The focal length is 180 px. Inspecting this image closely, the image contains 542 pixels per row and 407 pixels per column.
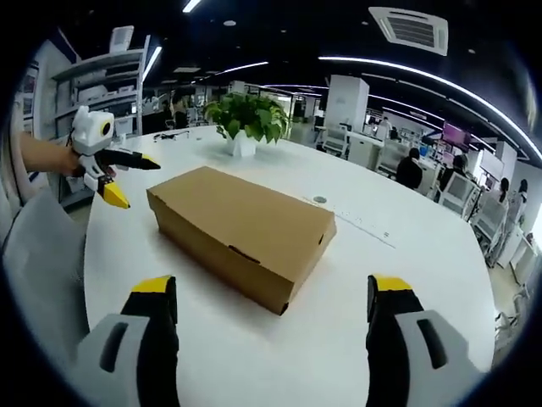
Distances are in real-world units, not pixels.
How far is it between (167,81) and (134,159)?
23.642 feet

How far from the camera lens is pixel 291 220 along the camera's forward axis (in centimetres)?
24.2

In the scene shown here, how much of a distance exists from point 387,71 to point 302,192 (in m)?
5.008

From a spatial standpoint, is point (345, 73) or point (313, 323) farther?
point (345, 73)

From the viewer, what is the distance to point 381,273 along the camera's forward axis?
27.1 cm

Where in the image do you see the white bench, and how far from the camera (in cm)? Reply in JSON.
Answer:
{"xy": [406, 254], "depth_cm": 31.3}

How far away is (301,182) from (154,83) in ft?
23.694

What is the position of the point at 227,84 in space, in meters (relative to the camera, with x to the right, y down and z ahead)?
(-1.726, -4.547, 5.782)

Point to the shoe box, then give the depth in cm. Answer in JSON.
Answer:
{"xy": [241, 231], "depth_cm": 21.2}

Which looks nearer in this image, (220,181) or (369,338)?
(369,338)

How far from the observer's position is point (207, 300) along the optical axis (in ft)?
0.681

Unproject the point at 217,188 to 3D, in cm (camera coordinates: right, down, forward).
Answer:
(-9.4, -2.1, 30.0)

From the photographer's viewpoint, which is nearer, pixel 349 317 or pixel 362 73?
pixel 349 317

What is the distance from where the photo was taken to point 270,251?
0.187 meters

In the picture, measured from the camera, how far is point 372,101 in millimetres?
4990

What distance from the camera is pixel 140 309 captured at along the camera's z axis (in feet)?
0.184

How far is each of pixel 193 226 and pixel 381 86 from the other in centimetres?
650.1

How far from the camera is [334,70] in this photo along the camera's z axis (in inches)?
163.96

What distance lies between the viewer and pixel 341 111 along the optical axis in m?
4.659
